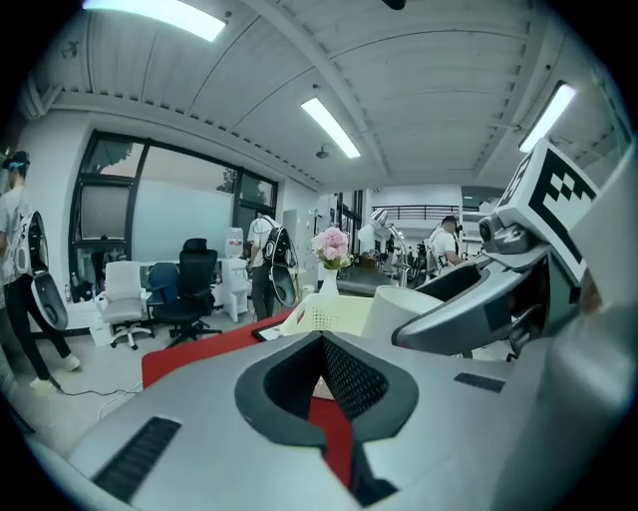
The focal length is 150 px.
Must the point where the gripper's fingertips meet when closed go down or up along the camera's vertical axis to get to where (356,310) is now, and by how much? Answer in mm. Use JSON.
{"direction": "down", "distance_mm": 109}

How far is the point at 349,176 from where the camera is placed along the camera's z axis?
11.111ft

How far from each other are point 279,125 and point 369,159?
1.76 meters

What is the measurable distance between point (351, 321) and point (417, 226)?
674.5 cm

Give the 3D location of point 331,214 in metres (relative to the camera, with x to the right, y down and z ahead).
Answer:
(0.409, -1.415, 4.760)

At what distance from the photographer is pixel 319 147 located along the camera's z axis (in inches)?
92.26

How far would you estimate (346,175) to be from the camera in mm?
3342

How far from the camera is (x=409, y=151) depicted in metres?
2.09

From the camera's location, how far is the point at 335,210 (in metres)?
4.92

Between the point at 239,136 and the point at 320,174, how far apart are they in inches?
78.37

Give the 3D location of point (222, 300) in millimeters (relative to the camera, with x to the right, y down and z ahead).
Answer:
(-1532, 689, 2129)

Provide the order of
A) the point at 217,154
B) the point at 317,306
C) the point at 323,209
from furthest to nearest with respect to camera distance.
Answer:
the point at 323,209 > the point at 217,154 > the point at 317,306

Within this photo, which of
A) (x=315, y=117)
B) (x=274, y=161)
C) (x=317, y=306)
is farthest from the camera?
(x=274, y=161)

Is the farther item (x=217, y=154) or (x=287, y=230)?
(x=287, y=230)

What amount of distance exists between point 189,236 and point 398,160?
3907 millimetres

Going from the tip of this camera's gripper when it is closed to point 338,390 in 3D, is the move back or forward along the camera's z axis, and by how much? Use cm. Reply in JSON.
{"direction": "back", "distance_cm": 3.1}

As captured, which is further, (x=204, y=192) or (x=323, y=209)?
(x=323, y=209)

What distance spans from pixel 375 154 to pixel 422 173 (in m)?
1.35

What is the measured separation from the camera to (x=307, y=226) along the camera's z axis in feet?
10.41

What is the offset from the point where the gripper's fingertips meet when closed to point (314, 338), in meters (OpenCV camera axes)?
(-0.011, 0.002, -0.014)

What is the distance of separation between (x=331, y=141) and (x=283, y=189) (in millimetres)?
1445

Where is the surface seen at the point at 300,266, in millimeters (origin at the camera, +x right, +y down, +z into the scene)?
(-378, 191, 3104)

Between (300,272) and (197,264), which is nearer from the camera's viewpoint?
(197,264)

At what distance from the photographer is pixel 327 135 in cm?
201.8

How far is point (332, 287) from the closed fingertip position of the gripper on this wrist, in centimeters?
50.9

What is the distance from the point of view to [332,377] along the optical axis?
0.282ft

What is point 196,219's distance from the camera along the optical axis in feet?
6.58
